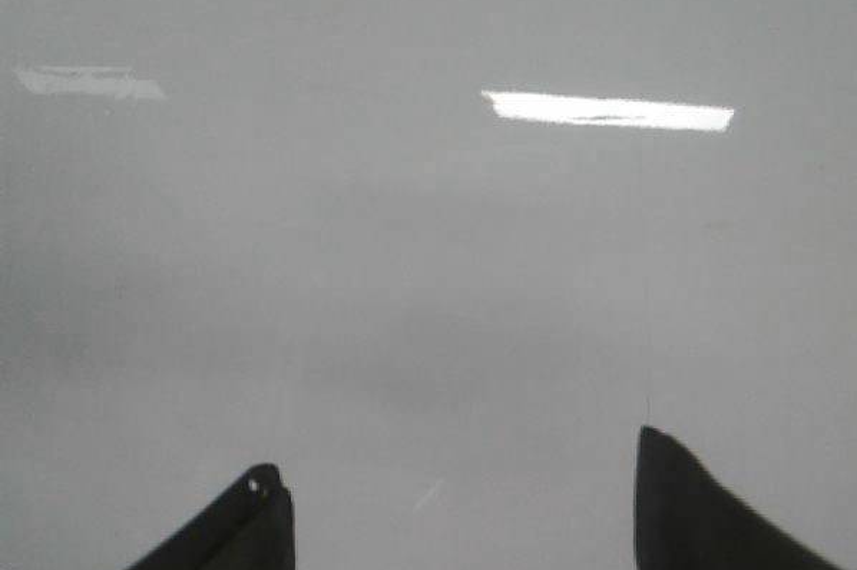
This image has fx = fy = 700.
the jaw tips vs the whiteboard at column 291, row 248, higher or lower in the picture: lower
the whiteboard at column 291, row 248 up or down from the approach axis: down
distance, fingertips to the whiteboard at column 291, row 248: 10.8 inches
